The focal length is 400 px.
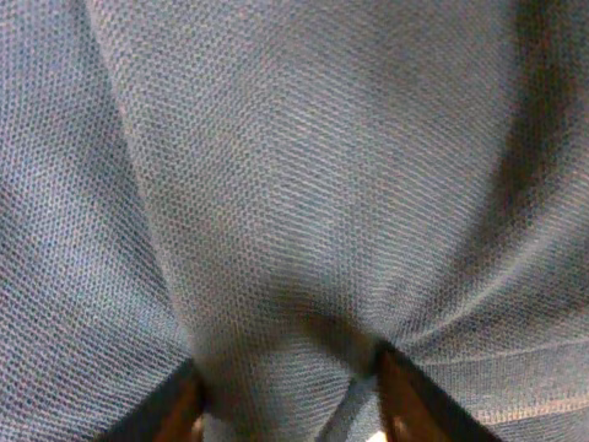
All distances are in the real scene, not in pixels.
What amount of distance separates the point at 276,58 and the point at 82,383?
0.261 feet

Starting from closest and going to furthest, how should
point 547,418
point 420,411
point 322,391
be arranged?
point 420,411 < point 322,391 < point 547,418

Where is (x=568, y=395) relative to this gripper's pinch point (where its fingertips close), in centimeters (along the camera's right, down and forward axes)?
(6.9, 1.1, 0.6)

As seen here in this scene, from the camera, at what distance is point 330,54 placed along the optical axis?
71 mm

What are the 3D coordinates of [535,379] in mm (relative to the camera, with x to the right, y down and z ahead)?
(60, 40, 97)

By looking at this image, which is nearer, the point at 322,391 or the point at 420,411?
the point at 420,411

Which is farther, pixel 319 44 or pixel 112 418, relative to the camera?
pixel 112 418

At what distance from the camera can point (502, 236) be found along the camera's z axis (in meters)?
0.085

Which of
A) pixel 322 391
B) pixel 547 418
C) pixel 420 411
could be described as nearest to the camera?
pixel 420 411

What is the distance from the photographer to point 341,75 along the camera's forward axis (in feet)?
0.237

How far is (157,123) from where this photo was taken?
0.229 feet

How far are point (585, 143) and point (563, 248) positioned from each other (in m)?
0.025

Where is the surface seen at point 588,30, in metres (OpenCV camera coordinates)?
(0.061, -0.039, 0.079)

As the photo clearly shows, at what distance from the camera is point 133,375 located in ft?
0.299

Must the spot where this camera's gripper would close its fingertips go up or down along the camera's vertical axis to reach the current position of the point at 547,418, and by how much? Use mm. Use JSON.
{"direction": "down", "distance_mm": 20}

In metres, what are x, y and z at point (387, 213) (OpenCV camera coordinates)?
(0.019, -0.002, 0.081)

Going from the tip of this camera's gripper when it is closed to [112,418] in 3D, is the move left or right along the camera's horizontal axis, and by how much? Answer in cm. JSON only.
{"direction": "left", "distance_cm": 4.4}

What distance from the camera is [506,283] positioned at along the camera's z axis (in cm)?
8.8

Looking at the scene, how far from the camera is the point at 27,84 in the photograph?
0.239ft

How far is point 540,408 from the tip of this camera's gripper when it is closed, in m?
0.063

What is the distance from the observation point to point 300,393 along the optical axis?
0.270 feet

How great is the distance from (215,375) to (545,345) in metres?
0.080

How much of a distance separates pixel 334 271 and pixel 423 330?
0.090ft

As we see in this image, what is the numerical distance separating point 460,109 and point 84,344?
93 mm

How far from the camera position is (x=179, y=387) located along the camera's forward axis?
0.071 meters

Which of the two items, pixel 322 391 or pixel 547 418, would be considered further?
pixel 547 418

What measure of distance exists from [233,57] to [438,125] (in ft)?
0.140
